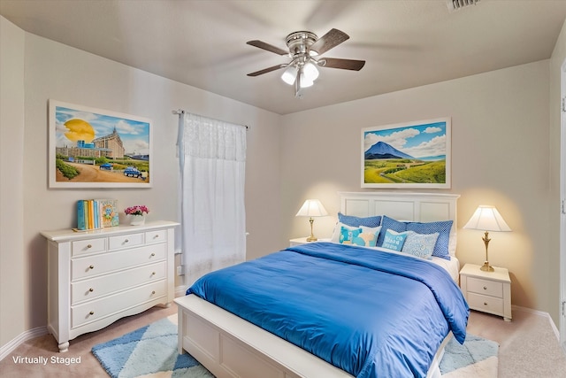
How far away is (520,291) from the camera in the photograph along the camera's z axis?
2947mm

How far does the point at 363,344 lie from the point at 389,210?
258cm

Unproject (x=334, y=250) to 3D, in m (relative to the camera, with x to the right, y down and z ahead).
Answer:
(0.55, 0.66, 3.02)

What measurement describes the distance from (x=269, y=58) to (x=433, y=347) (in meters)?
2.70

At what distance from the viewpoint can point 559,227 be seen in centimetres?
236

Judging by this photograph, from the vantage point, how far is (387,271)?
234cm

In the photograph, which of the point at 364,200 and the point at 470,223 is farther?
the point at 364,200

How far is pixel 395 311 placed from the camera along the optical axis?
167 centimetres

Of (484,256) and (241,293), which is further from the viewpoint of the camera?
(484,256)

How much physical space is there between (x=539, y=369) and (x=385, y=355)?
1.58m

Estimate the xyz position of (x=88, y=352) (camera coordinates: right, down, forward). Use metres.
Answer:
(-1.53, 1.29, 2.25)

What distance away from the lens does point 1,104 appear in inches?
85.8

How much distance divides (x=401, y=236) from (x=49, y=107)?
142 inches

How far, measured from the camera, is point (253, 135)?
4.48m

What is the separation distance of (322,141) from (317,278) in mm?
2730

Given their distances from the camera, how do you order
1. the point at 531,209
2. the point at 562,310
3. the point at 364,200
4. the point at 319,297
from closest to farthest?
the point at 319,297 → the point at 562,310 → the point at 531,209 → the point at 364,200

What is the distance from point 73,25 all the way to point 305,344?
2.89 metres

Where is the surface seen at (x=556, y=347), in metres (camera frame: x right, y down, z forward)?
(2.20, 1.27, 2.30)

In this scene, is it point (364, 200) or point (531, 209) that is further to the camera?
point (364, 200)

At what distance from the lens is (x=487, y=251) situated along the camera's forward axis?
3125 millimetres

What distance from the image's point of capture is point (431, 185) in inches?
138

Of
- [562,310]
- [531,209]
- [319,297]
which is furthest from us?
[531,209]

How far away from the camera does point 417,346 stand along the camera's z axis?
5.13ft
